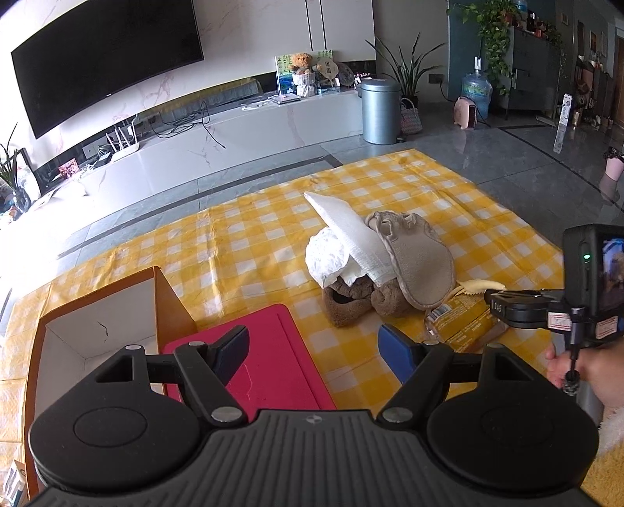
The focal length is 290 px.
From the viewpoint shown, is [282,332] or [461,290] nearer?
[282,332]

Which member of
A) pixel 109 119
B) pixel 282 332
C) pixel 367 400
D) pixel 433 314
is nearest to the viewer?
pixel 282 332

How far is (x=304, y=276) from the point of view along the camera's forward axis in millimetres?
406

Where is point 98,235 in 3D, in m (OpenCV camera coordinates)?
(-1.217, -0.142, 1.321)

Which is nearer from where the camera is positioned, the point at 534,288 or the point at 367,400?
the point at 367,400

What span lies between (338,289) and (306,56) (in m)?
1.691

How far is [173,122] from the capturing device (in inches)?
59.97

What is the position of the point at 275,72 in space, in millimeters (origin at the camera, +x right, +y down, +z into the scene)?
(-241, -1194, 1563)

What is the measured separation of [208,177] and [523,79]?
9.179ft

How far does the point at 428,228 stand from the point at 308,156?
4.383 ft

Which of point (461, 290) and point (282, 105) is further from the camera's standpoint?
point (282, 105)

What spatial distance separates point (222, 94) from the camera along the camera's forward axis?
1.545 m

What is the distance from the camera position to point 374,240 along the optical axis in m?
0.322

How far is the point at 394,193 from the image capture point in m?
0.528

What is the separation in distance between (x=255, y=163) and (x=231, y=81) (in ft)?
1.896

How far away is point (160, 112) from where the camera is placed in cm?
144.2

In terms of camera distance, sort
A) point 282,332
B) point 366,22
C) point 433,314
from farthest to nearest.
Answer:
1. point 366,22
2. point 433,314
3. point 282,332

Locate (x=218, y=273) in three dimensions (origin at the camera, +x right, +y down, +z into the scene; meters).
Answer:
(-0.142, 0.020, 0.420)

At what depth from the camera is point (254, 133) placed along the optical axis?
1.527 metres

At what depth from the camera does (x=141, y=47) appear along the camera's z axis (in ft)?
3.426

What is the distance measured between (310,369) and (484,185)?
1426mm

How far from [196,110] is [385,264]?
68.88 inches

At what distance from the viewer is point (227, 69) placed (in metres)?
1.420
